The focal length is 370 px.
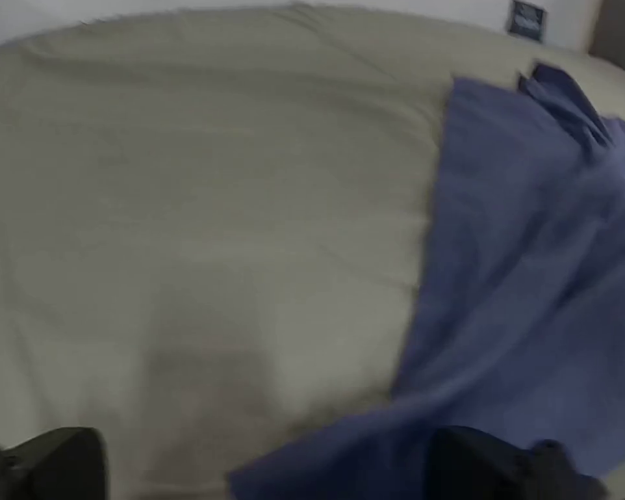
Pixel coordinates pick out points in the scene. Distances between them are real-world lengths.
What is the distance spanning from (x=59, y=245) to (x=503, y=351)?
0.227 metres

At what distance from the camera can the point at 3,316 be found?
0.131m

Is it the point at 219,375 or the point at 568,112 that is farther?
the point at 568,112

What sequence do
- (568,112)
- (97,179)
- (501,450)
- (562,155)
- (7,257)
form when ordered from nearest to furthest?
(501,450), (7,257), (97,179), (562,155), (568,112)

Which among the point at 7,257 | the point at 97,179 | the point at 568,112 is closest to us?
the point at 7,257

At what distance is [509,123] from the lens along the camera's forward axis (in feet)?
1.035

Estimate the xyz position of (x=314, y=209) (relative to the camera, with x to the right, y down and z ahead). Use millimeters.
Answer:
(1, -22, 203)

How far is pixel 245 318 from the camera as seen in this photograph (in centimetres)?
15.0

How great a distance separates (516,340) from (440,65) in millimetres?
419

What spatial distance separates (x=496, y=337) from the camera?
0.504 feet

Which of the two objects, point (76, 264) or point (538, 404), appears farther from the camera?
point (76, 264)

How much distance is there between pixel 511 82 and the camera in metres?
0.451

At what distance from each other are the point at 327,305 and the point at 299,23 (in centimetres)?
60.7

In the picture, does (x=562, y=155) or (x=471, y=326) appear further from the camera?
(x=562, y=155)

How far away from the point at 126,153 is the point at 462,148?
252 mm

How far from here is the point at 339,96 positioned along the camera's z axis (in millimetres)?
321

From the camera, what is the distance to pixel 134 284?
0.156m

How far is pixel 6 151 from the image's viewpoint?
23.0 centimetres

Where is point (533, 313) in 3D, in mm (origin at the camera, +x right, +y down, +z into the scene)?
(112, 30, 164)

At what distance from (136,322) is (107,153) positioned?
15.2cm

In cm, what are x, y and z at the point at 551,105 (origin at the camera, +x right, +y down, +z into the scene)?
(30.0, -17.8, 37.7)

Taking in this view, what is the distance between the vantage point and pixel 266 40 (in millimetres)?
465

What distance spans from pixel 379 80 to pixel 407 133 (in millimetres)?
121
